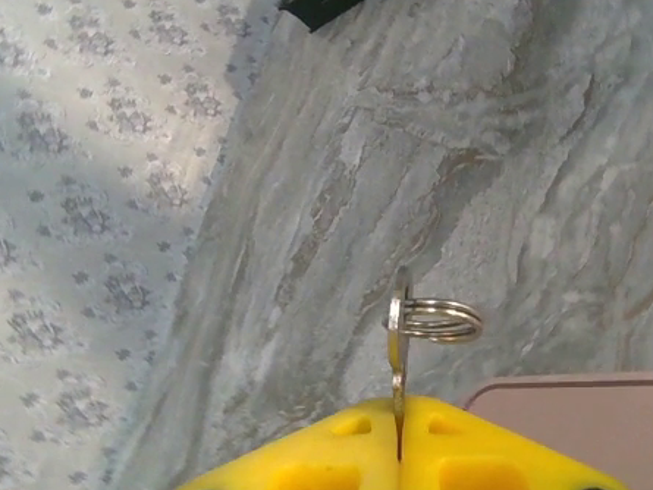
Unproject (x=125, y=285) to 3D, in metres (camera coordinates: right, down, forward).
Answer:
(-0.203, 0.040, 0.611)

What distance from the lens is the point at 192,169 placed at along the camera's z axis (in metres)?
0.664

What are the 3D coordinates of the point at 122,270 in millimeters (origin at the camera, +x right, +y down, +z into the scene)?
(-205, 25, 610)

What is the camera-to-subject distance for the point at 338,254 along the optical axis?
408mm

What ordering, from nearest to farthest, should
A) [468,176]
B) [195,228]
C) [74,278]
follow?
[468,176] → [74,278] → [195,228]

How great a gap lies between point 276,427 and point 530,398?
25.9 cm

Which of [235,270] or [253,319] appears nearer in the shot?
[253,319]

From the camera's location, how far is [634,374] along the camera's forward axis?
0.449 feet

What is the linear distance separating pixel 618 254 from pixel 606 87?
3.69 inches

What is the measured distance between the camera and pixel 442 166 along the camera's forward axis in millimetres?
355

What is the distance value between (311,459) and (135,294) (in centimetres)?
57.6

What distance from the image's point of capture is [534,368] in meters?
0.254

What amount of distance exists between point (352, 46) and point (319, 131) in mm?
87

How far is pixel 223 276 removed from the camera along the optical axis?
1.747ft

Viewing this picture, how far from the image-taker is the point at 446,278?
12.48 inches

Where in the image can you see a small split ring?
(439, 320)

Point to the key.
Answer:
(396, 349)

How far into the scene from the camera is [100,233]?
1.970 feet

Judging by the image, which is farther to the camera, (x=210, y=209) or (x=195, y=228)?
(x=195, y=228)
